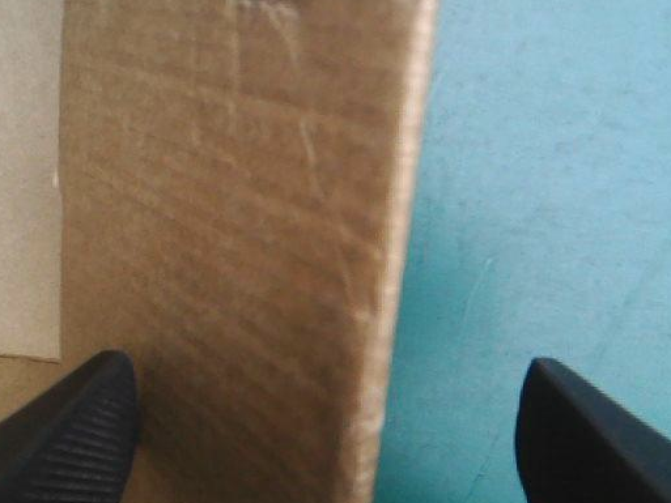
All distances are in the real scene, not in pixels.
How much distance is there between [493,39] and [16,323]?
0.16 m

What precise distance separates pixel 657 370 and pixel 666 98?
0.08 meters

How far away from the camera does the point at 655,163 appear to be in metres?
0.19

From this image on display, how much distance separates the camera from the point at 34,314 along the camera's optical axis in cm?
18.8

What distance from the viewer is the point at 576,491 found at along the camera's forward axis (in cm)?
10.0

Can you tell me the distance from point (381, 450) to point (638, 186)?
0.11 m

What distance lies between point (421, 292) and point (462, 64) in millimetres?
67

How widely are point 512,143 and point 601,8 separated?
4.4 centimetres

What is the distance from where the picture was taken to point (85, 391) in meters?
0.10

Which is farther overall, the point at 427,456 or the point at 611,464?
the point at 427,456

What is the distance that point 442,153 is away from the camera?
188 millimetres

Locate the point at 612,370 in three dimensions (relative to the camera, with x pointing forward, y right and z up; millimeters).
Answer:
(195, 82, -35)

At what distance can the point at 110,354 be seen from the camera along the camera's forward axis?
0.11m

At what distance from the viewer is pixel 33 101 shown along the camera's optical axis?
180 millimetres

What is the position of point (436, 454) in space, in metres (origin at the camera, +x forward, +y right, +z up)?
(0.199, 0.030, -0.061)

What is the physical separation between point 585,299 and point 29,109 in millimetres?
169

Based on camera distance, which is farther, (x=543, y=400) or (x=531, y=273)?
(x=531, y=273)

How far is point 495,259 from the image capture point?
19.1cm

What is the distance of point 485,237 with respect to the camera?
19.1 centimetres

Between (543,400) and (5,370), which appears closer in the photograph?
(543,400)

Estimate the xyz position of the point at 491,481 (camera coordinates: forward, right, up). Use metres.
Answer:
(0.200, 0.047, -0.069)
